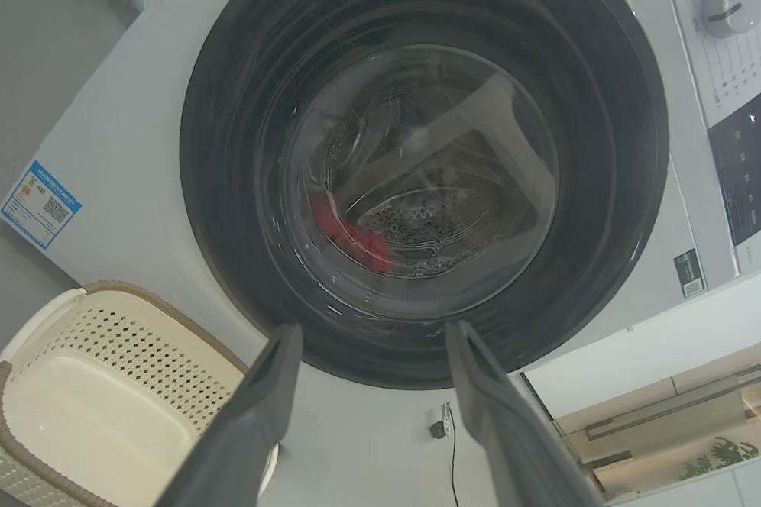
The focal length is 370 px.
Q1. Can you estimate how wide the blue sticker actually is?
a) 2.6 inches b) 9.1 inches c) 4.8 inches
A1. a

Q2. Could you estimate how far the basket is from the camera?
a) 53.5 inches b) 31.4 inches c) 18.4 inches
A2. c

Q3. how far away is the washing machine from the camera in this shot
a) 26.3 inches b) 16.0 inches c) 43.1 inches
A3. b

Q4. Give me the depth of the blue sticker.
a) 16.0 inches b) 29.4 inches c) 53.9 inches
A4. a

